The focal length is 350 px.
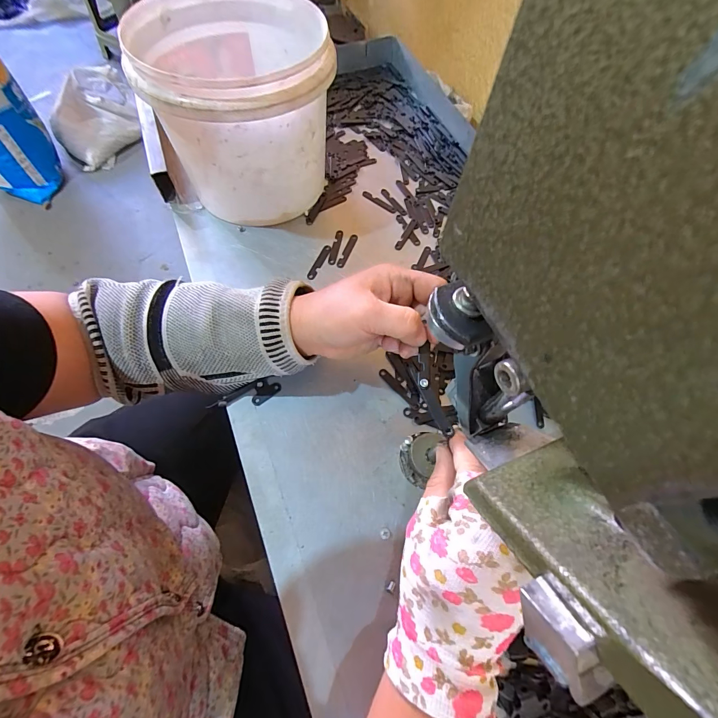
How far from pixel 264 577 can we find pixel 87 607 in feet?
1.168

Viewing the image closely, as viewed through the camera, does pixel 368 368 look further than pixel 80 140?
No

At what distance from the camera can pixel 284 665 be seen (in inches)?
15.02

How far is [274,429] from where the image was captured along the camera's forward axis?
0.317 m

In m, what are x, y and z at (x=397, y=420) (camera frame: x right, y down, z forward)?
(0.036, 0.057, 0.325)

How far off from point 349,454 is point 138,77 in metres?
0.367

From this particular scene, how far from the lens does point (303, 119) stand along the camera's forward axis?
33.3cm

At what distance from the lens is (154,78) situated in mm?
288

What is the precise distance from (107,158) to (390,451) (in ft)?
6.358

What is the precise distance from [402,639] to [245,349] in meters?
0.214

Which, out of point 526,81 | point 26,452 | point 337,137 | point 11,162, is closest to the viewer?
point 526,81

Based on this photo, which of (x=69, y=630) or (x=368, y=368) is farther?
(x=368, y=368)

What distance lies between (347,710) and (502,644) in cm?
12.5

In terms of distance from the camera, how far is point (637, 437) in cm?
6.5

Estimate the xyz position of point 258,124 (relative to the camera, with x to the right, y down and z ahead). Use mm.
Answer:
(-88, -207, 311)

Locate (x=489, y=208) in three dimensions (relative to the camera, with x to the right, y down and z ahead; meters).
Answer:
(0.030, -0.034, 0.080)

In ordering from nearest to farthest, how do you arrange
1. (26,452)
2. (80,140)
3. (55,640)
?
(55,640)
(26,452)
(80,140)

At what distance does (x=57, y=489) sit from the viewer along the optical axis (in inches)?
8.66

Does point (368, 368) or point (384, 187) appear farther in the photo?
point (384, 187)

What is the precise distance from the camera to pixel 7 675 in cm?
16.5

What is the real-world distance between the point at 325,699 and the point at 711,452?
289 mm

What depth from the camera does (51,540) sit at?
203mm

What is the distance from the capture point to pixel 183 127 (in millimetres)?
319
